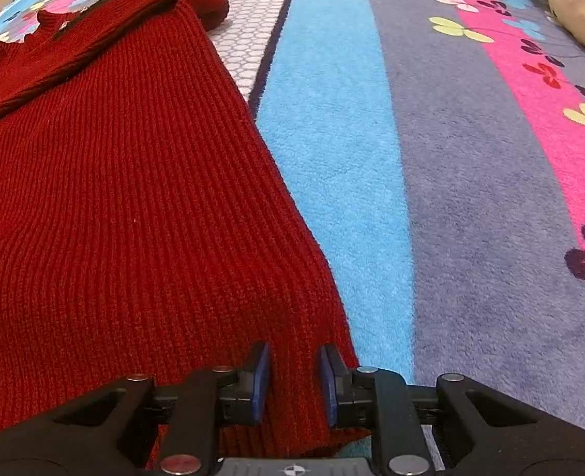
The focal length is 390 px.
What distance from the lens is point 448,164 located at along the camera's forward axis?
250mm

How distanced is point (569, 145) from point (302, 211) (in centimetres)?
25.0

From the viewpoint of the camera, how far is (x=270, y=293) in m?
0.155

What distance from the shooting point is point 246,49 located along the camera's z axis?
349mm

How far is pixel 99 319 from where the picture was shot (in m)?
0.148

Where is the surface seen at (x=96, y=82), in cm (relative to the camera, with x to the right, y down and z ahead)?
(-17.4, -14.1, 29.5)

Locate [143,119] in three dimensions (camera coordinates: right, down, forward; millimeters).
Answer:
(-97, -78, 232)

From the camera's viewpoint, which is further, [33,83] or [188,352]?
[33,83]

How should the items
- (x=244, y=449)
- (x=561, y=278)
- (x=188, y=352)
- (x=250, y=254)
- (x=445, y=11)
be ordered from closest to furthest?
(x=244, y=449) → (x=188, y=352) → (x=250, y=254) → (x=561, y=278) → (x=445, y=11)

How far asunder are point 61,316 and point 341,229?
154 mm

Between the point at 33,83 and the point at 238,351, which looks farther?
the point at 33,83

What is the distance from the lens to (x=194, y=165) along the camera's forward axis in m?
0.202

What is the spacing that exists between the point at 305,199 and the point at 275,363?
117 mm

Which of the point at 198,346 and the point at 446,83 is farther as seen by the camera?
the point at 446,83

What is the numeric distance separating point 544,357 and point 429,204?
0.380 ft

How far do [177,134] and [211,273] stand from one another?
0.101 m

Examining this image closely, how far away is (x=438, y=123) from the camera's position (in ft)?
0.907

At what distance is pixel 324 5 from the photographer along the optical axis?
41.9cm

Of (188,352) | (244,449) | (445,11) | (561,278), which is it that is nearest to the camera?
(244,449)

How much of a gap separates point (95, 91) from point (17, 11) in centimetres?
73.0

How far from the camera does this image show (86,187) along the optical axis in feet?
0.659

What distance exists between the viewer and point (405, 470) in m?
0.053

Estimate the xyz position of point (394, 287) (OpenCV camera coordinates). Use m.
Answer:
(0.054, 0.026, 0.198)
